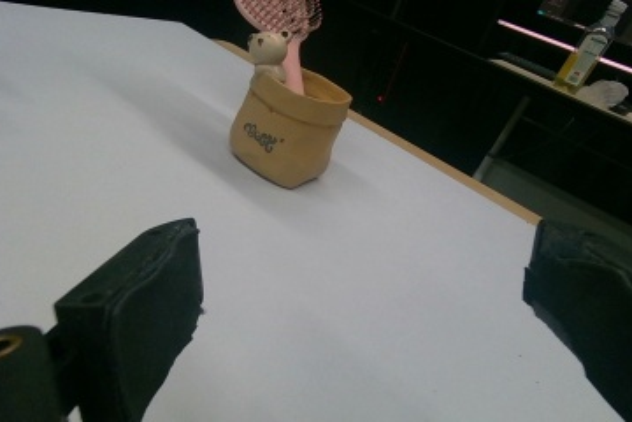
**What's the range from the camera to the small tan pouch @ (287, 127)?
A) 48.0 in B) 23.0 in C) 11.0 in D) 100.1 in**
C

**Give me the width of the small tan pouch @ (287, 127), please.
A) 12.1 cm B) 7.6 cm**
B

